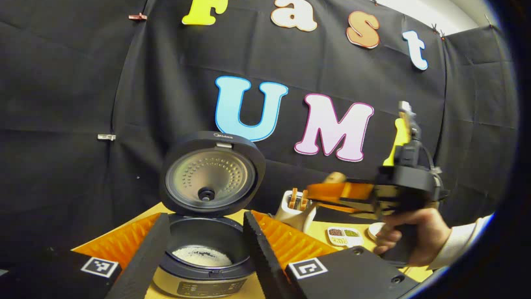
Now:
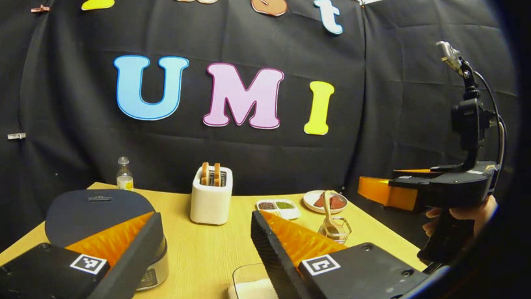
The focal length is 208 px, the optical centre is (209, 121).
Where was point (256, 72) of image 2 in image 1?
[349, 106]
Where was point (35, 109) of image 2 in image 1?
[129, 114]
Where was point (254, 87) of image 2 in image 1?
[345, 120]
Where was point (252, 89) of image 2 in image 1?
[343, 122]
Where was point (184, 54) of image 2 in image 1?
[283, 81]
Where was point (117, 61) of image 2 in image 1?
[219, 80]
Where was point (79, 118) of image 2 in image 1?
[175, 130]
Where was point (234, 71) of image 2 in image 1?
[329, 103]
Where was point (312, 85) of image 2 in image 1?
[397, 121]
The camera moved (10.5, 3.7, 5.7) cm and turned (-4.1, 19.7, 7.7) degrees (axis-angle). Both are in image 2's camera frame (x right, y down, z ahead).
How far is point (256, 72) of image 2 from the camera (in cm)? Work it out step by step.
In image 1: (349, 106)
Lens distortion: too large to triangulate
Depth ≈ 90.9 cm
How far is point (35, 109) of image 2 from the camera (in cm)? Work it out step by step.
In image 1: (129, 114)
Lens distortion: too large to triangulate
Depth ≈ 75.3 cm
